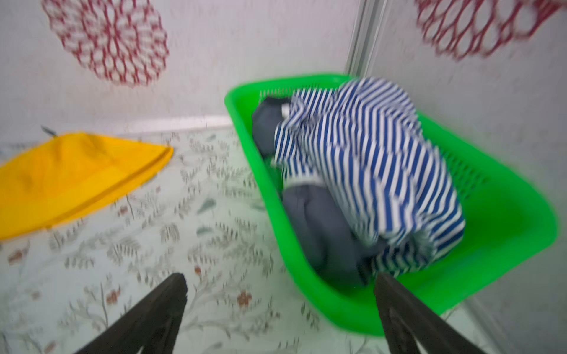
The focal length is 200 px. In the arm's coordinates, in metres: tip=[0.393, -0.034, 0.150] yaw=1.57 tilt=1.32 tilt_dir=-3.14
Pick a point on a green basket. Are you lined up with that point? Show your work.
Green basket: pixel (511, 229)
Spot straight below the gripper: (281, 351)
Error right in the image ~ 0.223 m
Error up in the image ~ 0.077 m
Image right, in the arm's axes = (cos(yaw), sin(yaw)) = (cos(1.57), sin(1.57)) = (0.001, 1.000)
Image up, in the arm's axes = (-sin(yaw), cos(yaw)) = (-1.000, 0.001)
Move = error right * image right + error up * image up = 0.223 * (0.001, 1.000) + 0.077 * (-1.000, 0.001) = (-0.077, 0.223) m
Goal = tip + move = (0.393, -0.034) + (-0.077, 0.223) = (0.316, 0.189) m
Distance to move = sqrt((-0.077)**2 + 0.223**2) = 0.236 m
Lined up (within 0.02 m)? 0.236 >= 0.02, so no
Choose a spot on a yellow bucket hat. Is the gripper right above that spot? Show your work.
Yellow bucket hat: pixel (68, 177)
Spot straight below the gripper: (281, 351)
Error right in the image ~ -0.329 m
Error up in the image ~ 0.182 m
Image right, in the arm's axes = (cos(yaw), sin(yaw)) = (cos(1.57), sin(1.57)) = (0.001, 1.000)
Image up, in the arm's axes = (-sin(yaw), cos(yaw)) = (-1.000, 0.001)
Move = error right * image right + error up * image up = -0.329 * (0.001, 1.000) + 0.182 * (-1.000, 0.001) = (-0.182, -0.329) m
Goal = tip + move = (0.393, -0.034) + (-0.182, -0.329) = (0.211, -0.363) m
Distance to move = sqrt((-0.182)**2 + (-0.329)**2) = 0.376 m
Lined up (within 0.02 m)? 0.376 >= 0.02, so no
